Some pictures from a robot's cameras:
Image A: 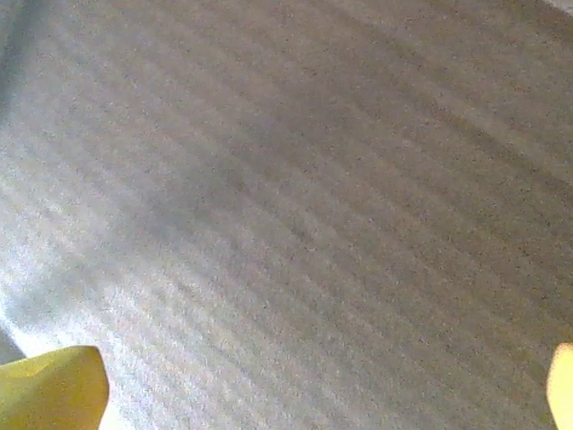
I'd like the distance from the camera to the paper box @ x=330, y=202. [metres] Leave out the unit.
0.111

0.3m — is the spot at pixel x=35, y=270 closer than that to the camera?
Yes.

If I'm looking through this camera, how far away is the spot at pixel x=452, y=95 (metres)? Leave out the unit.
0.096

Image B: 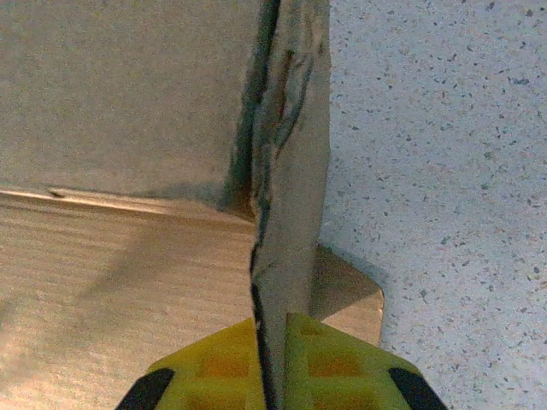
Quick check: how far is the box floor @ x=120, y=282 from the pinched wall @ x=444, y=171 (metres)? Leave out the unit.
0.209

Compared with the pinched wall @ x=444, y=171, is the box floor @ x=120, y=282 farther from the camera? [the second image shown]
Yes.

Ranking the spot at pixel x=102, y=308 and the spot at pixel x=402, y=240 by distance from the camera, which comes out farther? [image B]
spot at pixel x=102, y=308

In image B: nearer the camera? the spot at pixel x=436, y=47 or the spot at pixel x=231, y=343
spot at pixel x=231, y=343

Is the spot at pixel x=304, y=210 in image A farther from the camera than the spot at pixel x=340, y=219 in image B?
No.

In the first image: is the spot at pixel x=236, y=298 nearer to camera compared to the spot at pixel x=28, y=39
Yes.

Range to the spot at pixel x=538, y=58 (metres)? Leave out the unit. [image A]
0.089

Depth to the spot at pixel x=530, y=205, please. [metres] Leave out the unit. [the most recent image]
0.178

